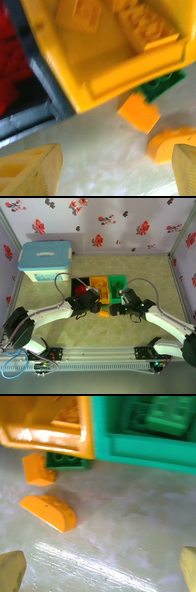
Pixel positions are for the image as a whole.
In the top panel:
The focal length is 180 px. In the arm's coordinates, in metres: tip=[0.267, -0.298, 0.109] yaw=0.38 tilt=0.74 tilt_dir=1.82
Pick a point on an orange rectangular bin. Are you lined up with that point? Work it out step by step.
Orange rectangular bin: at (129, 70)
Where the gripper would land if lowered vertically: (107, 134)
Gap right in the image ≈ 0.013 m
Gap up in the image ≈ 0.052 m
Image right, in the arm's axes = (cos(yaw), sin(yaw)) = (cos(0.38), sin(0.38)) = (0.929, 0.371)
Image up, in the arm's axes = (-sin(yaw), cos(yaw)) = (-0.371, 0.929)
Move = gap right · image right + gap up · image up = 0.013 · (0.929, 0.371) + 0.052 · (-0.371, 0.929) = (-0.007, 0.053) m
New position = tip + move = (0.267, -0.298) + (-0.007, 0.053) = (0.260, -0.245) m
Distance to move = √((-0.007)² + 0.053²) = 0.053 m
Lined up (within 0.02 m)? 0.053 ≥ 0.02, so no
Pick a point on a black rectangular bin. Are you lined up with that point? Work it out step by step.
Black rectangular bin: at (36, 70)
Where the gripper would land if lowered vertically: (107, 134)
Gap right in the image ≈ -0.051 m
Gap up in the image ≈ 0.042 m
Image right, in the arm's axes = (cos(yaw), sin(yaw)) = (cos(0.38), sin(0.38)) = (0.929, 0.371)
Image up, in the arm's axes = (-sin(yaw), cos(yaw)) = (-0.371, 0.929)
Move = gap right · image right + gap up · image up = -0.051 · (0.929, 0.371) + 0.042 · (-0.371, 0.929) = (-0.063, 0.020) m
New position = tip + move = (0.267, -0.298) + (-0.063, 0.020) = (0.204, -0.278) m
Distance to move = √((-0.063)² + 0.020²) = 0.066 m
Lined up (within 0.02 m)? 0.066 ≥ 0.02, so no
